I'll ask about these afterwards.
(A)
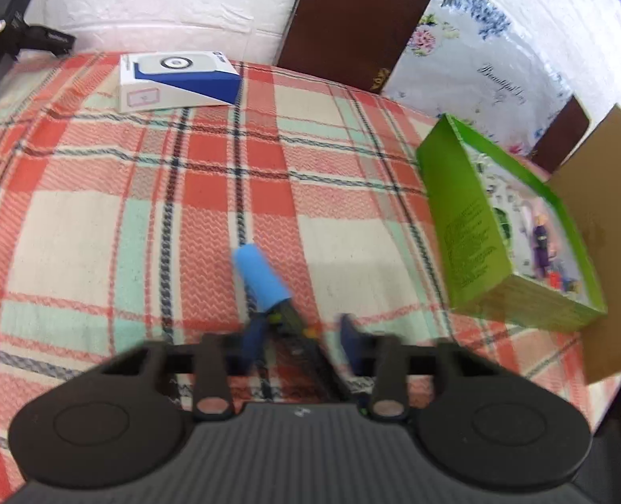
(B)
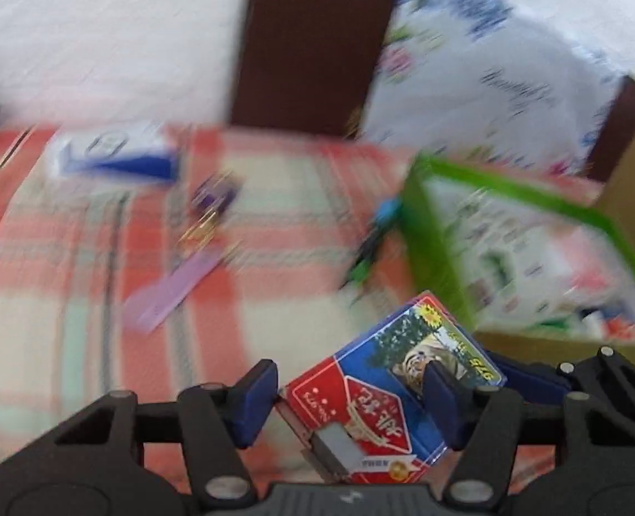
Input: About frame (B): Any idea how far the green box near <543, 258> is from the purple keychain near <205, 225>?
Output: It comes to 28.4 cm.
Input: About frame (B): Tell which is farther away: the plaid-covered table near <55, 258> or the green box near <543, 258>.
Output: The green box sits farther back.
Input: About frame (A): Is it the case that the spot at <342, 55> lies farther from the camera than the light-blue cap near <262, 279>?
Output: Yep
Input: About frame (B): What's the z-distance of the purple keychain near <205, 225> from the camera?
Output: That's 32.2 cm.
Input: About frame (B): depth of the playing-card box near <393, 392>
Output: Depth: 14.2 cm.
